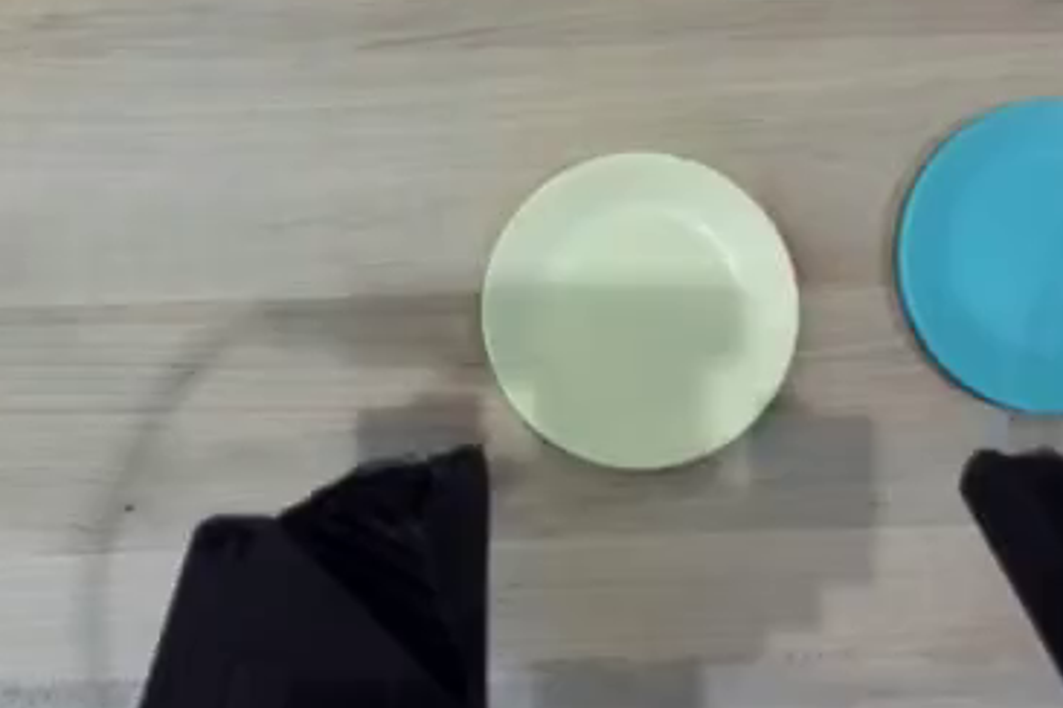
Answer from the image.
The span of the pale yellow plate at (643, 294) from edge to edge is 4.5 in.
